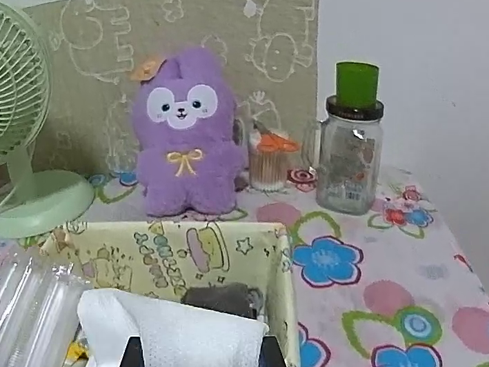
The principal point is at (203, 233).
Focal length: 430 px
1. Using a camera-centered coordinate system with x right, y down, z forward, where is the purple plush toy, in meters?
[-0.012, -0.099, 0.512]
